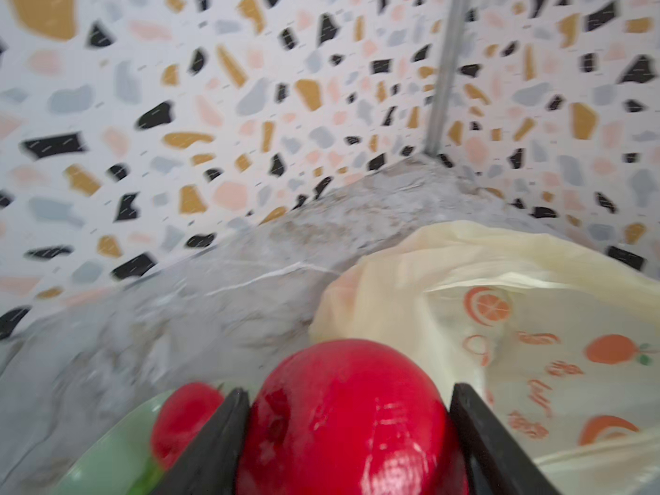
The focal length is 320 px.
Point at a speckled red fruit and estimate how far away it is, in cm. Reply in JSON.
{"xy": [351, 427], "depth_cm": 6.8}
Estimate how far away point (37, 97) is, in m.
0.327
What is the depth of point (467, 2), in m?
0.616
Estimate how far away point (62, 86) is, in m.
0.335
